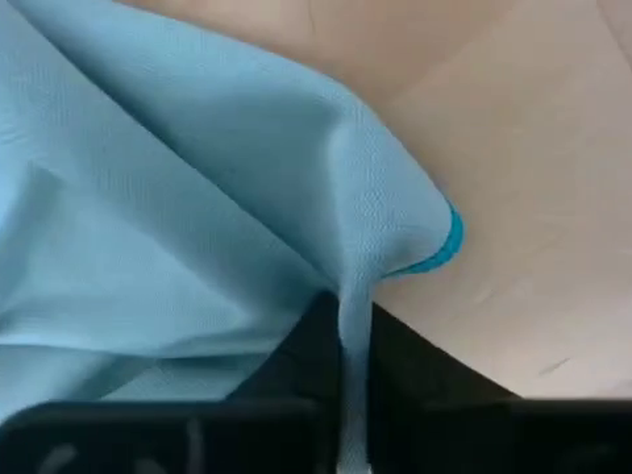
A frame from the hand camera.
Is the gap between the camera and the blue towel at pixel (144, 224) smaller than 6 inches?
Yes
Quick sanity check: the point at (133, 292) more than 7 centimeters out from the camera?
Yes
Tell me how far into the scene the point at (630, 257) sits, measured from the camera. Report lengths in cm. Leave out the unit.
8.8
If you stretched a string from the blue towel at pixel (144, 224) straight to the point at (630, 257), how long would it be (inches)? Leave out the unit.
4.1
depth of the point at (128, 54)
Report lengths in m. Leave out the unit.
0.082
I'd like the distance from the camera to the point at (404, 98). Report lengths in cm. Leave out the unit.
7.9
